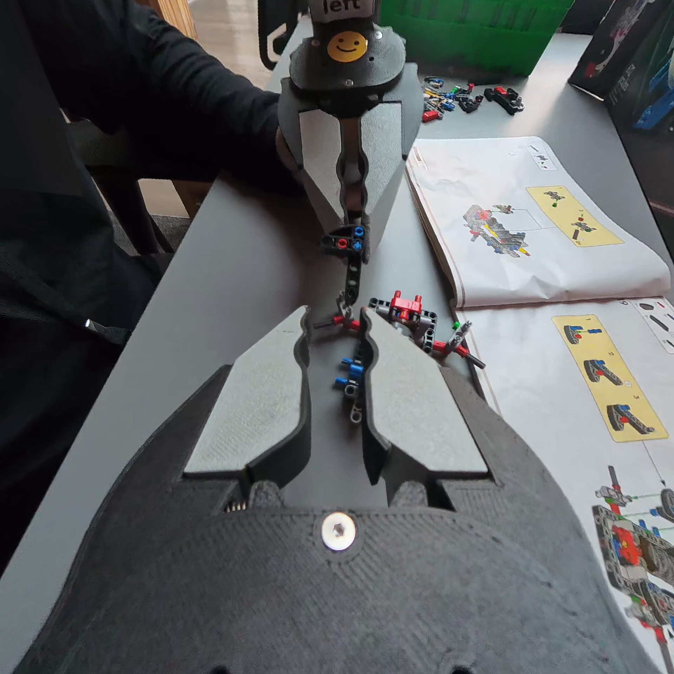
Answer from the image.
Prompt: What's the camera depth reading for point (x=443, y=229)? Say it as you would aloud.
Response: Two hundred seventy-four millimetres.

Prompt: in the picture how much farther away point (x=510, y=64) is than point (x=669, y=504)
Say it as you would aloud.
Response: Two hundred seventy-seven millimetres.

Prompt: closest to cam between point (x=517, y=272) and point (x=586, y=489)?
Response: Point (x=586, y=489).

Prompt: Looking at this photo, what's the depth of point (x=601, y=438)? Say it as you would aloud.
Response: One hundred ninety-one millimetres.

